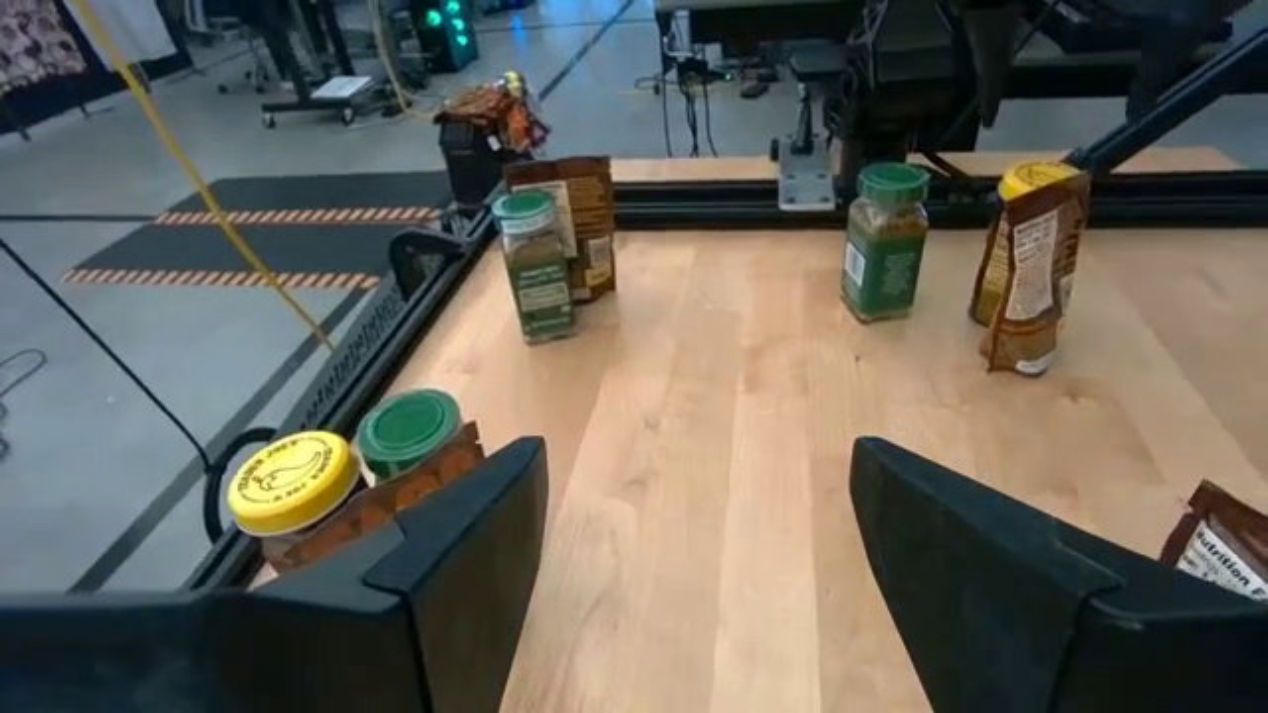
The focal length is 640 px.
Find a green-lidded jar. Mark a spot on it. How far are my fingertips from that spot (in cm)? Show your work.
Where the fingertips would meet: at (699, 475), depth ≈ 11.0 cm
Green-lidded jar: at (886, 230), depth ≈ 42.9 cm
Ahead = object depth - fingertip depth = 42.9 - 11.0 = 31.9 cm
Right of the fingertips ≈ 15.5 cm
Down from the fingertips ≈ -10.8 cm
Total distance = √(ahead² + right² + down²) = √(31.9² + 15.5² + (-10.8)²) = 37.1 cm
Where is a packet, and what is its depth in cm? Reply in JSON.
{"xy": [575, 179], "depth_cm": 47.2}
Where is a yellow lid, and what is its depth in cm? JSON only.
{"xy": [292, 484], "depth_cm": 25.3}
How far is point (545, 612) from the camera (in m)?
0.318
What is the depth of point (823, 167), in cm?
64.6
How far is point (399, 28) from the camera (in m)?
4.140
